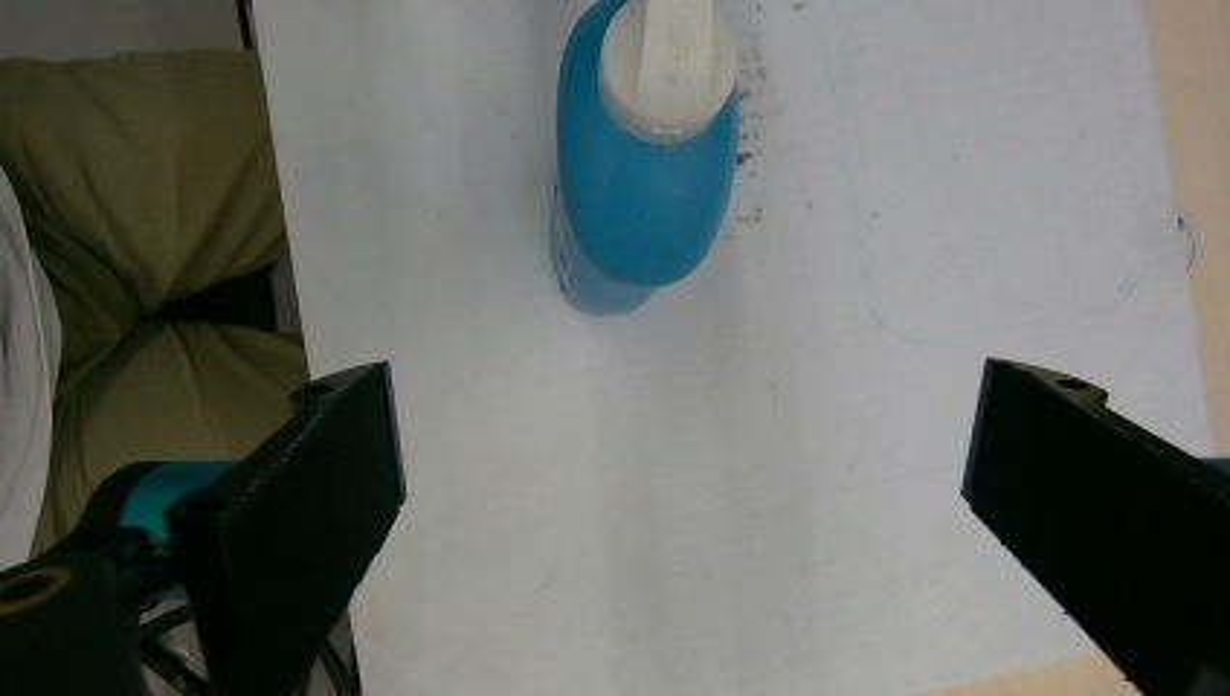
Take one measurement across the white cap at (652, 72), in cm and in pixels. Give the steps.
True size ~ 3.2 cm
Edges: (601, 72), (735, 72)
Apparent size = 735 - 601 = 134 px
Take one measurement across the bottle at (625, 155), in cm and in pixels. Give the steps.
True size ~ 5.0 cm
Edges: (558, 152), (735, 160)
Apparent size = sqrt((735 - 558)**2 + (160 - 152)**2) = 177 px
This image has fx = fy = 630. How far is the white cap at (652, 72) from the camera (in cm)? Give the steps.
Distance from the camera = focal length * true size / apparent size = 630 * 3.2 / 134 = 15.0 cm
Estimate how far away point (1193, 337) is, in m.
0.37
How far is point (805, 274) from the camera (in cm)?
34.7
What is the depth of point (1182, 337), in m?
0.37
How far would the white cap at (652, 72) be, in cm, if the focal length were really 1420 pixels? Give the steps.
Distance from the camera = focal length * true size / apparent size = 1420 * 3.2 / 134 = 33.9 cm
